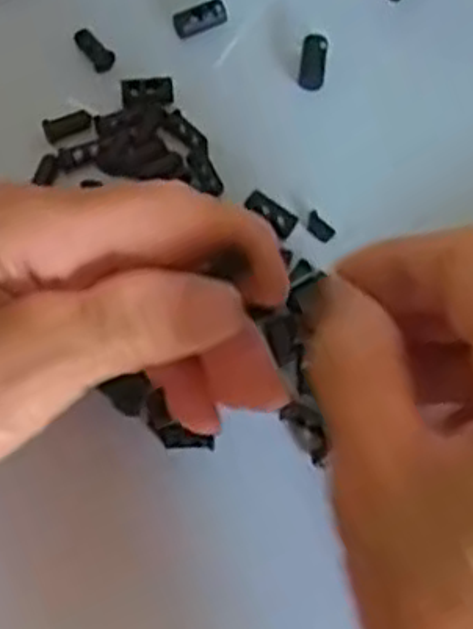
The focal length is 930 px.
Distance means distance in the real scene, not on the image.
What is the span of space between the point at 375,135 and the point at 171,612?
0.177 meters

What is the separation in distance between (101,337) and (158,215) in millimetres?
34

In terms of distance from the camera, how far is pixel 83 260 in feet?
0.722

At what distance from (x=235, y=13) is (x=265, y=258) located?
141 mm

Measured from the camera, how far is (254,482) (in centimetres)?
29.1

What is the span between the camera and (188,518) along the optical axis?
0.952 ft

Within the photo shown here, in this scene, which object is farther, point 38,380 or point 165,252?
point 165,252

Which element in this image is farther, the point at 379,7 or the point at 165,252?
the point at 379,7

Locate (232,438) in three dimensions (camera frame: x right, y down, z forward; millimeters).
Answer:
(-1, 39, 289)

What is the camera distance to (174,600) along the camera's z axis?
290 millimetres

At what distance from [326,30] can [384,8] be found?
0.083 ft

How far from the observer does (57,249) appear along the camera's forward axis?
0.713ft

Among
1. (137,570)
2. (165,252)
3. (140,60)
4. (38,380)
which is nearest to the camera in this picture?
(38,380)

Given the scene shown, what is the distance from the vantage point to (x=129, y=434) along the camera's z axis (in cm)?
28.8

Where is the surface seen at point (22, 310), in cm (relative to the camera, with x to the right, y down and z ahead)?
(-4.9, -0.1, 20.9)

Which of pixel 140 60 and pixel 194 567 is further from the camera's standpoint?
pixel 140 60

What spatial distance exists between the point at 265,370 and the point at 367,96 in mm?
137

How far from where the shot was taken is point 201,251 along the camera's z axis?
22.8 cm

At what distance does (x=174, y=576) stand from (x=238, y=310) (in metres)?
0.106

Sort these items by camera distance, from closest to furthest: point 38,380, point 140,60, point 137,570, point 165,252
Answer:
1. point 38,380
2. point 165,252
3. point 137,570
4. point 140,60

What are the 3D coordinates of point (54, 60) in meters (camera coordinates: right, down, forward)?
(-0.064, -0.089, 0.328)

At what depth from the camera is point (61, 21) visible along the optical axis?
1.085ft

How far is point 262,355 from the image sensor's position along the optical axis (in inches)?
9.41
